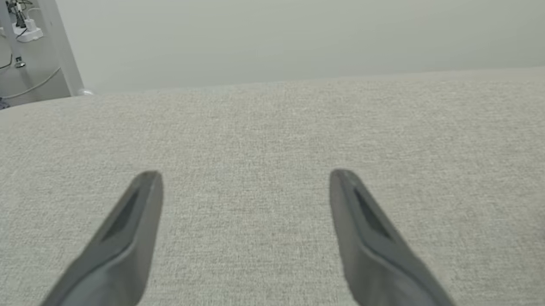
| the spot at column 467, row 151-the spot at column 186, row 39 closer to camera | the spot at column 467, row 151 |
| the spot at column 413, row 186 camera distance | 27.1 cm |
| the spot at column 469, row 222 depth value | 24.6 cm |
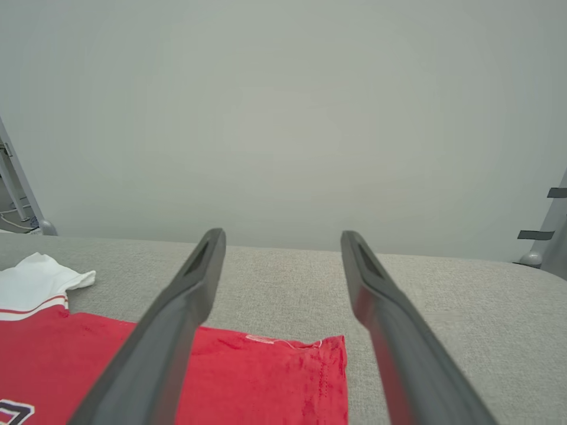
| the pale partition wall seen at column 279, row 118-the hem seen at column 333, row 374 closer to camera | the hem |
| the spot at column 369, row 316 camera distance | 8.0 cm |
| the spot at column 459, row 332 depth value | 28.0 cm |
